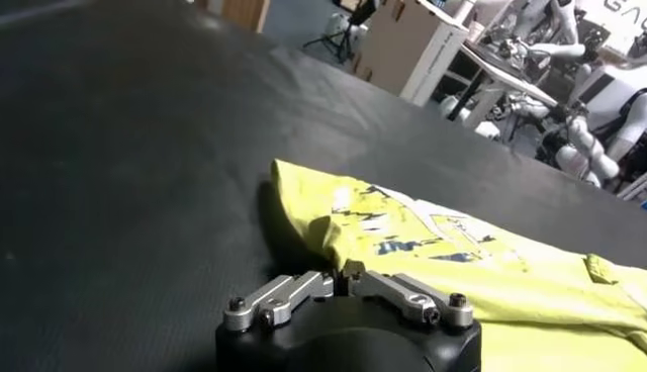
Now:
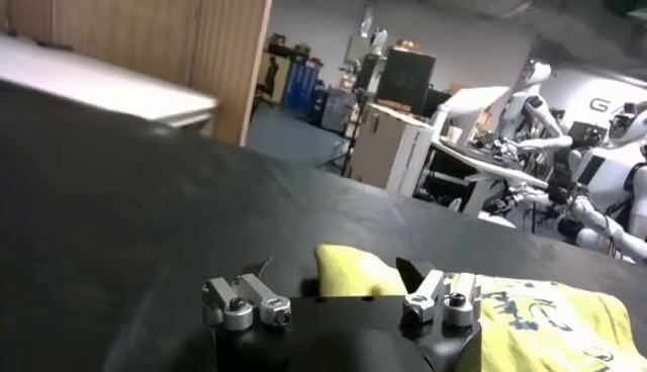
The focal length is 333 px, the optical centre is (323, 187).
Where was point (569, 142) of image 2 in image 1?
[582, 51]
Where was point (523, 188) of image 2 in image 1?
[522, 97]
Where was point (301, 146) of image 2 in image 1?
[293, 13]
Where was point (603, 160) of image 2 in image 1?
[611, 79]
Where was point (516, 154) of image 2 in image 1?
[523, 57]
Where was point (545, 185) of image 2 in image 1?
[552, 102]
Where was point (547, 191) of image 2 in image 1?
[549, 107]
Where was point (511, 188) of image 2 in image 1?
[510, 95]
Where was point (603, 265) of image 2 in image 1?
[610, 205]
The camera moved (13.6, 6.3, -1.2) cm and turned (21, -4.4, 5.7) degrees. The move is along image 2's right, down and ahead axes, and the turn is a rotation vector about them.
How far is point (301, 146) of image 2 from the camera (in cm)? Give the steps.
In image 1: (293, 13)
Lens distortion: small
With the camera's turn undone = (293, 13) rotated by (-21, 4.4, -5.7) degrees = (311, 151)
Shift in x = 311 - 301 = 10 px
Pixels from centre = 311 - 323 = -12 px
Depth = (focal length * move right - pixels from centre * move ahead) / shift = (333 * 13.6 - (-12) * (-1.2)) / 10 = (4528.8 - 14.4) / 10 = 4514.4 / 10 = 451.4 cm
